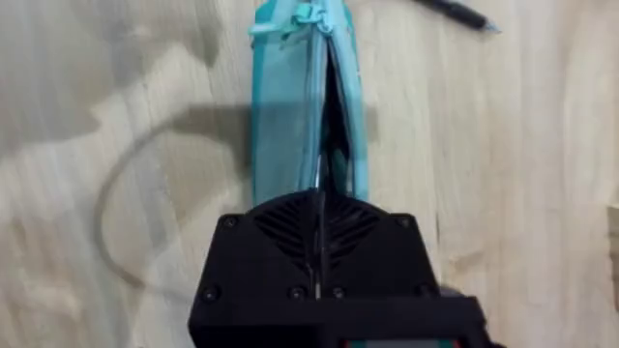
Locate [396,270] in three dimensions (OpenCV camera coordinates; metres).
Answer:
(0.029, 0.036, 0.126)

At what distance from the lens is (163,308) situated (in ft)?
0.986

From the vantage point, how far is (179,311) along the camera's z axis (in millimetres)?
303

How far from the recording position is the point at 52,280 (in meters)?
0.281

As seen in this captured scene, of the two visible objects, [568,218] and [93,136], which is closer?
[93,136]

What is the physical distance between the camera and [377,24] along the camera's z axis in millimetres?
289

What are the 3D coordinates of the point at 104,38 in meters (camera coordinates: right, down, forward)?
(-0.152, -0.095, 0.257)

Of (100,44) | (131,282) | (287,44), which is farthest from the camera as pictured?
(131,282)

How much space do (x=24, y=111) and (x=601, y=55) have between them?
0.487m

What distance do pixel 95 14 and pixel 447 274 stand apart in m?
0.367

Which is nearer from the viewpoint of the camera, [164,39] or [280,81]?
[280,81]

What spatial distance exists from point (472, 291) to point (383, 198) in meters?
0.139

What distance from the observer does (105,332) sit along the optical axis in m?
0.296

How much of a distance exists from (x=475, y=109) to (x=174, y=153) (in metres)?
0.261

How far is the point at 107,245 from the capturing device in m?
0.283

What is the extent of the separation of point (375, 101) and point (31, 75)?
0.850ft

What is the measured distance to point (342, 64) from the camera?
19.3 centimetres

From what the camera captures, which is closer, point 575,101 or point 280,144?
point 280,144

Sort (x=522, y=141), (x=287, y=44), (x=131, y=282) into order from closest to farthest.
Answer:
(x=287, y=44) < (x=131, y=282) < (x=522, y=141)

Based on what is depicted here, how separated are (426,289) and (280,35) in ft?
0.560

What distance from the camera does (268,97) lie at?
0.233 metres

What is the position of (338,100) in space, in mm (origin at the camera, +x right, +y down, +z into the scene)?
(14, -38, 195)

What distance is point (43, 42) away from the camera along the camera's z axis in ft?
0.823
